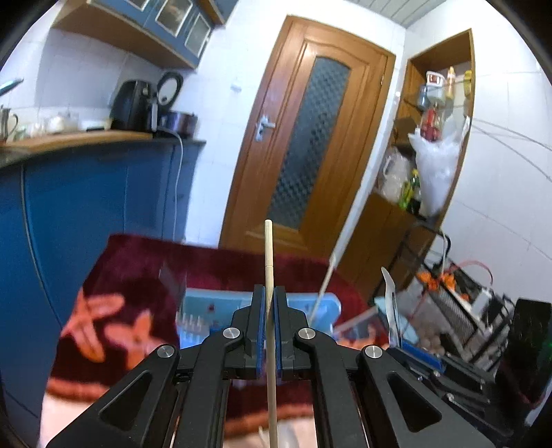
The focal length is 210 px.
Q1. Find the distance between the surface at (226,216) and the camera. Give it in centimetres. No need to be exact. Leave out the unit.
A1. 152

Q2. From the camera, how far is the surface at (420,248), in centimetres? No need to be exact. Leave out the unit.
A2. 63

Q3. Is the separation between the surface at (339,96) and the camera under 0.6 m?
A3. Nope.

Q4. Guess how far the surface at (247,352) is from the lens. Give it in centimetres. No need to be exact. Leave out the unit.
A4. 7

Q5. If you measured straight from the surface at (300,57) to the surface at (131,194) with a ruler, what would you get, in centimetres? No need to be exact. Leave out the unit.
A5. 133

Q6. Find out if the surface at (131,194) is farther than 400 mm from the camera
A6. Yep.

